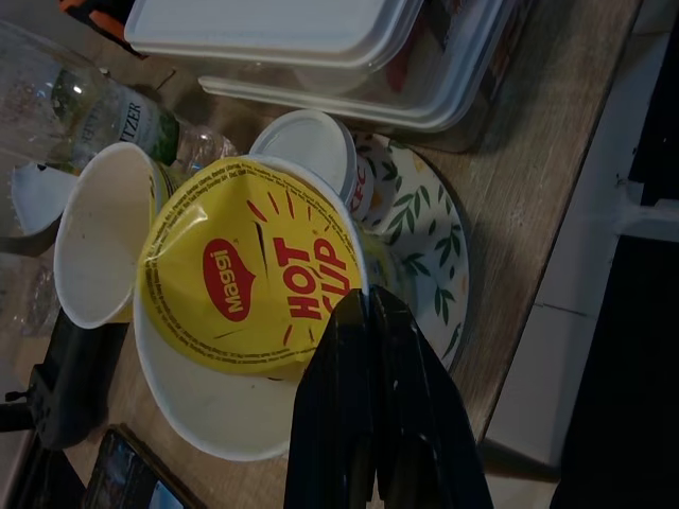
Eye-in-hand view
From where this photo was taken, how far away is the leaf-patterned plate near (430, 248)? 25 cm.
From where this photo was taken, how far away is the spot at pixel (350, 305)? 10 cm.
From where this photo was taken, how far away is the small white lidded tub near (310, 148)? 27 cm.
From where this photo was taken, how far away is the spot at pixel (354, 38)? 17 cm.
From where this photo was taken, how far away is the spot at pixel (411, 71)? 20 cm.
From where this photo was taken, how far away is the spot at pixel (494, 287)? 24 cm.
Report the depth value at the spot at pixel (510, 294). 23 cm.
